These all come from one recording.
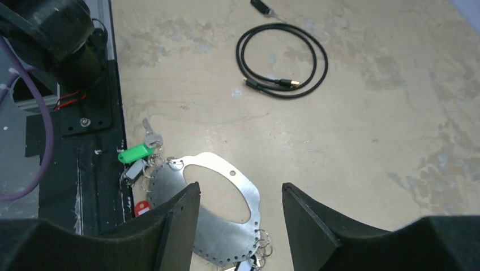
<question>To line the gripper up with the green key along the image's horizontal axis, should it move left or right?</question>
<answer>left</answer>
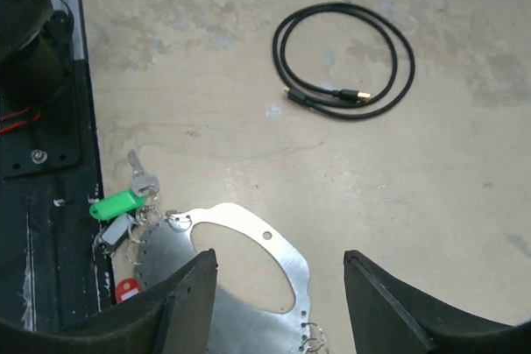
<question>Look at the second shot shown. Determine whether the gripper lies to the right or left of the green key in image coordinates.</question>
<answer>right</answer>
